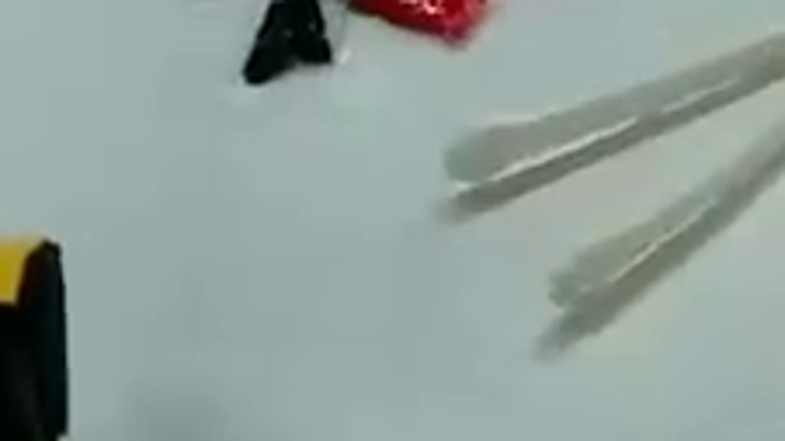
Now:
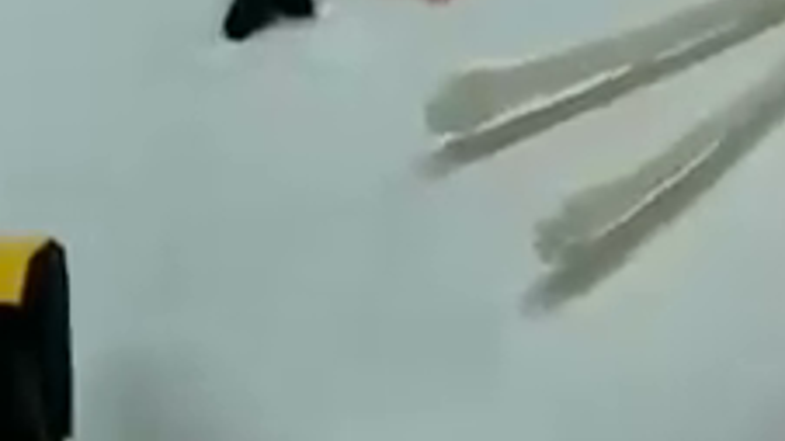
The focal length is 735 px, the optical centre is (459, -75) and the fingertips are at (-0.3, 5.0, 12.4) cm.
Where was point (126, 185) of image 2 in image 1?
[142, 217]
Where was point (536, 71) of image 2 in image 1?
[550, 125]
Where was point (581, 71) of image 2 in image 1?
[593, 123]
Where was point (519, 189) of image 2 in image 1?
[533, 237]
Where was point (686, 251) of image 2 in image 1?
[692, 297]
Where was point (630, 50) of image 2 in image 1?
[638, 103]
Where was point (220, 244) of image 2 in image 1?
[240, 281]
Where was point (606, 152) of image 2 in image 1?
[617, 204]
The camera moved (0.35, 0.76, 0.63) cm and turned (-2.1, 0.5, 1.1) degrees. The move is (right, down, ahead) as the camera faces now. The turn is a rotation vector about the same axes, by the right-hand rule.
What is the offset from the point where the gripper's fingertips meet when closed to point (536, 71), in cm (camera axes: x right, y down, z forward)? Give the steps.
Match in image 1: (550, 125)
Lens distortion: too large to triangulate
Depth ≈ 18.3 cm
Right of the camera = (x − centre x) × depth / focal length = (536 − 459) × 18.3 / 735 = 1.9 cm
Down from the camera = (y − centre y) × depth / focal length = (71 − (-75)) × 18.3 / 735 = 3.6 cm
Offset = (right, down, depth) − fingertips = (1.9, 3.6, 18.3) − (-0.3, 5.0, 12.4) = (2.2, -1.4, 5.9) cm
Between the fingers? no
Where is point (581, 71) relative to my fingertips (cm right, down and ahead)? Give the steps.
Match in image 1: (593, 123)
Lens distortion: too large to triangulate
Depth ≈ 18.9 cm
Right of the camera = (x − centre x) × depth / focal length = (581 − 459) × 18.9 / 735 = 3.1 cm
Down from the camera = (y − centre y) × depth / focal length = (71 − (-75)) × 18.9 / 735 = 3.8 cm
Offset = (right, down, depth) − fingertips = (3.1, 3.8, 18.9) − (-0.3, 5.0, 12.4) = (3.4, -1.2, 6.5) cm
Between the fingers? no
